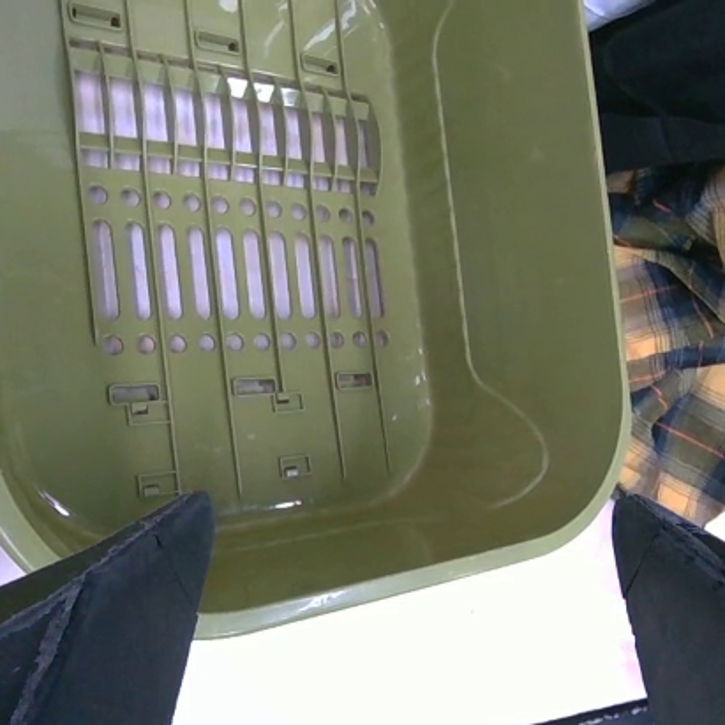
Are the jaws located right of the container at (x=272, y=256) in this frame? Yes.
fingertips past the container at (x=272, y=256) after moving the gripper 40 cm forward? Yes.
